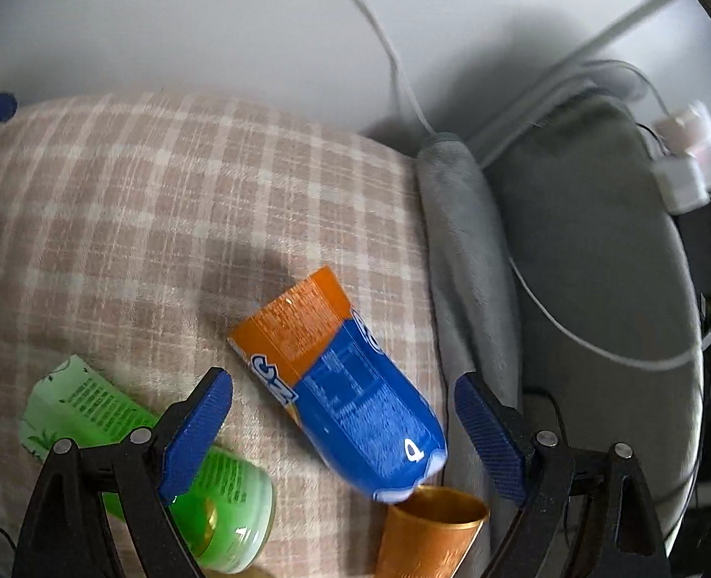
What's the camera depth reading for the rolled grey cushion at pixel (459, 255) (inches)? -> 8.9 in
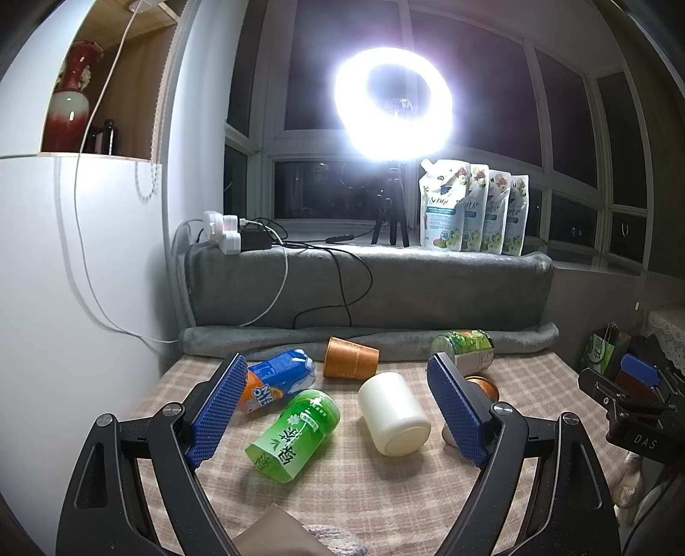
What's the camera depth reading for the orange-blue bottle at pixel (274, 380) (inches)? -> 13.5 in
